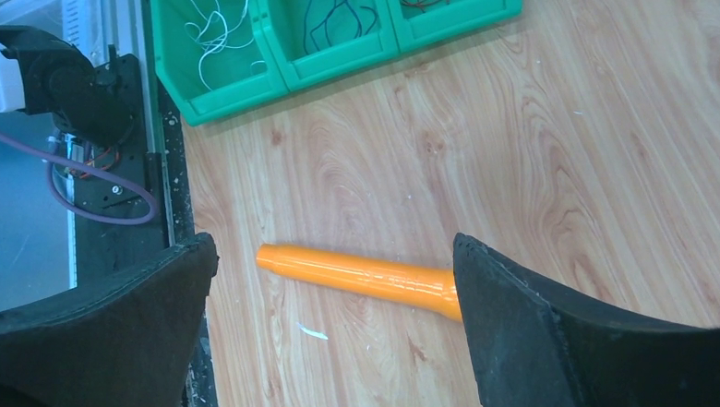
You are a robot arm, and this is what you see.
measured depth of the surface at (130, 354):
3.5 inches
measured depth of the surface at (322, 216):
16.0 inches
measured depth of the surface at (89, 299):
3.3 inches
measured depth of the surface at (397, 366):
14.1 inches
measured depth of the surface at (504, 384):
3.9 inches
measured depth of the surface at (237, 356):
15.4 inches
